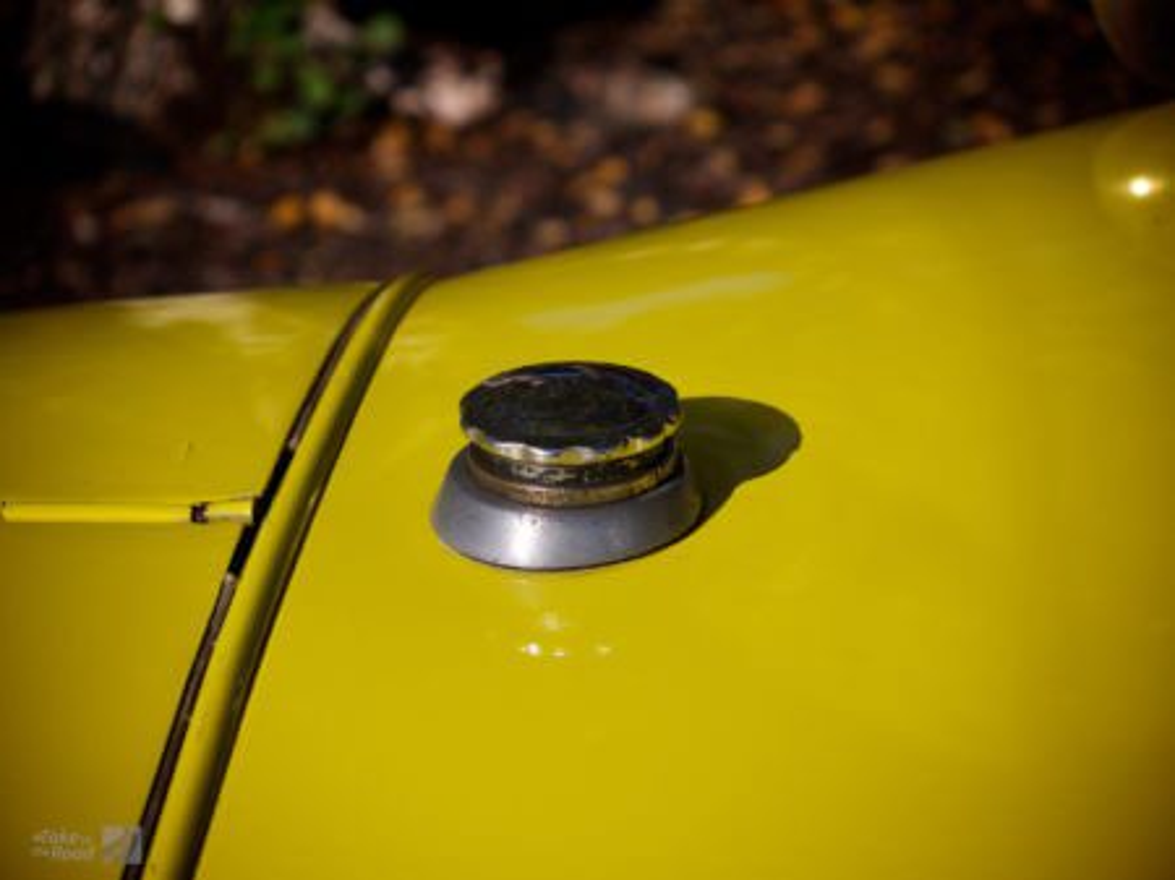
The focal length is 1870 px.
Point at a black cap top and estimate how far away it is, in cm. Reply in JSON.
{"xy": [570, 413], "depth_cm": 56.2}
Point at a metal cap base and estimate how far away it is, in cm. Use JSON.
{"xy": [560, 526], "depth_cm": 55.7}
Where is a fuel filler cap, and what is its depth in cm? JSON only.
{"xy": [567, 468], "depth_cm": 54.7}
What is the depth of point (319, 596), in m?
0.564
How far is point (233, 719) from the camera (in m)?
0.530
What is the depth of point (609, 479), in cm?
55.4
